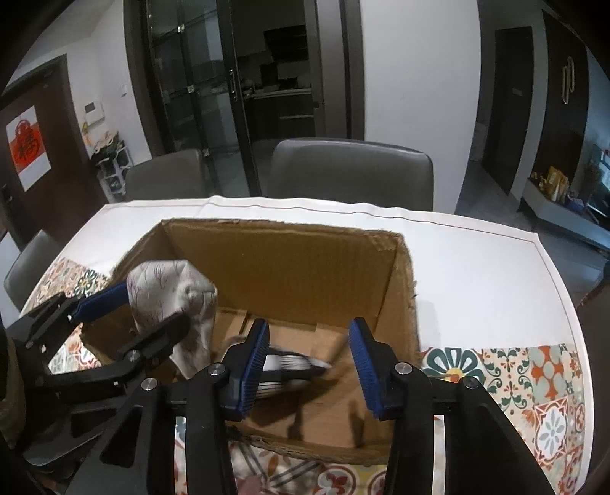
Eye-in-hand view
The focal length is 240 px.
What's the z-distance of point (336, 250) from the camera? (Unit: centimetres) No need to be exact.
18
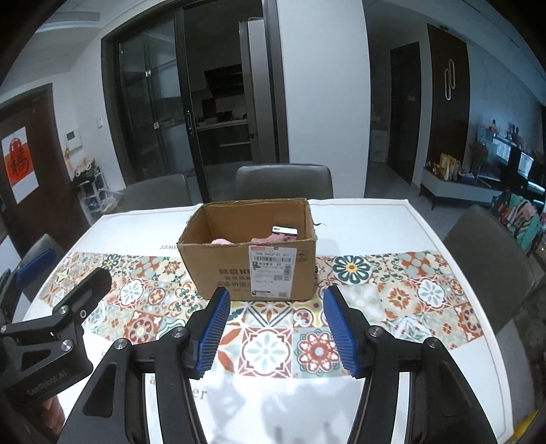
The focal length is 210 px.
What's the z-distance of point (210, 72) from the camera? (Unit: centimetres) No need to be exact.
260
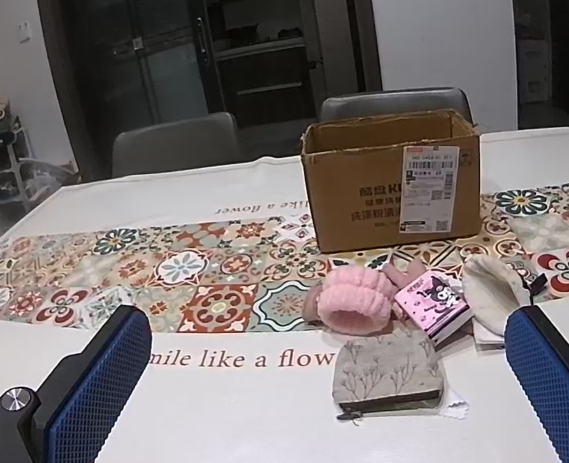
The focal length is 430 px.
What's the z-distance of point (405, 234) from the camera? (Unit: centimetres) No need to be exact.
58
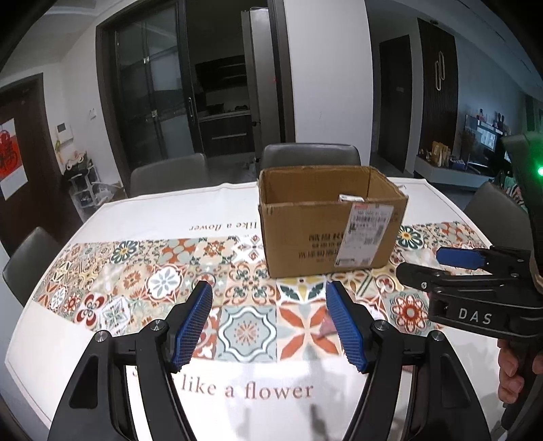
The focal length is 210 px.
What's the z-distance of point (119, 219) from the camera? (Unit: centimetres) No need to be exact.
62
